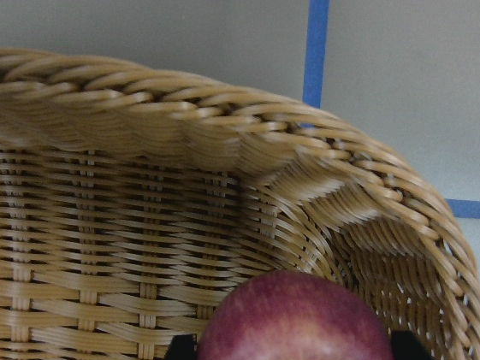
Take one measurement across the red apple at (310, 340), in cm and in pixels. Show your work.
Physical span: about 6.1 cm
Edge pixels: (200, 340), (388, 340)
Span in pixels = 388 - 200 = 188 px
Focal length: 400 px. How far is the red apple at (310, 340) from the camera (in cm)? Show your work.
Depth = focal length * physical span / span in pixels = 400 * 6.1 / 188 = 13.0 cm
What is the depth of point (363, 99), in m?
0.21
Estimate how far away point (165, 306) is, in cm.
20.9
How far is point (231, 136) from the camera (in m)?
0.15
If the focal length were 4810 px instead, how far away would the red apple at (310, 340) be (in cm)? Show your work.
Depth = focal length * physical span / span in pixels = 4810 * 6.1 / 188 = 156.1 cm
